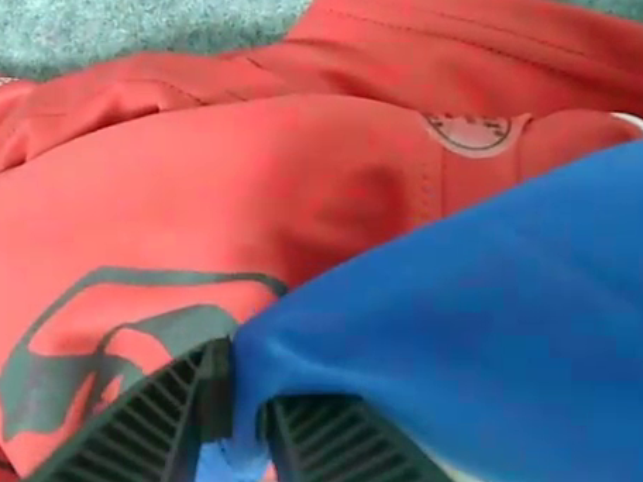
Operator: Is the distance from the camera to the spot at pixel (x=246, y=298) smaller than the distance from the camera to the spot at pixel (x=317, y=382)?
Robot: no
Operator: depth from camera for the spot at pixel (x=285, y=148)
Round it.
Robot: 14 centimeters
Operator: Depth estimate for the red shirt at (x=179, y=189), please. Round it.
Robot: 14 centimeters
Operator: What distance separates the spot at pixel (x=161, y=422) from the camera? Round it.
Robot: 10 centimeters
Operator: Give me the direct distance from the red shirt at (x=179, y=189) to the spot at pixel (x=296, y=431). Round it.
Robot: 6 centimeters
Operator: Next: depth of the spot at pixel (x=95, y=82) minus depth of the spot at pixel (x=296, y=431). Round it.
Robot: 6 centimeters
